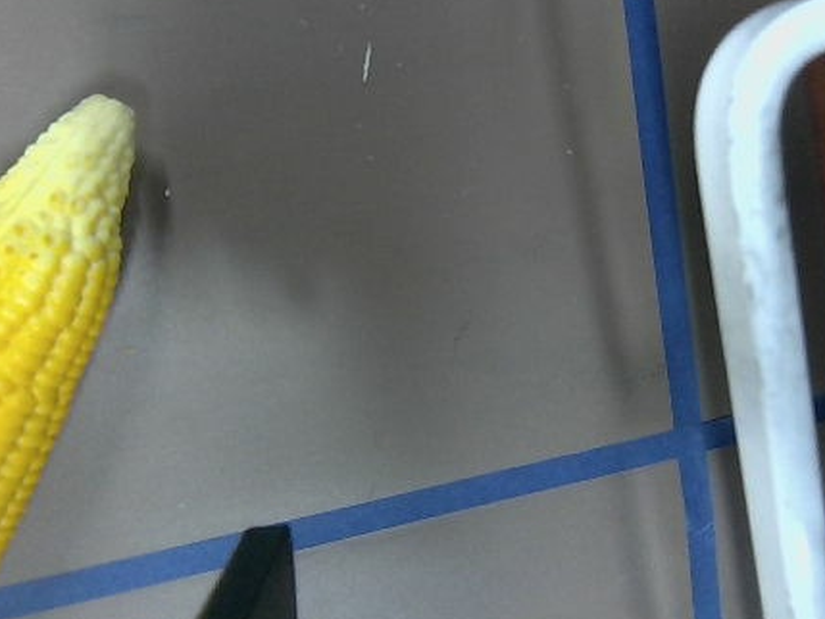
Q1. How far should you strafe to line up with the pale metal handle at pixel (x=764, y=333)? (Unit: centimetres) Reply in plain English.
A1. The lateral move that lines the hand up with the pale metal handle at pixel (x=764, y=333) is 2.6 centimetres right.

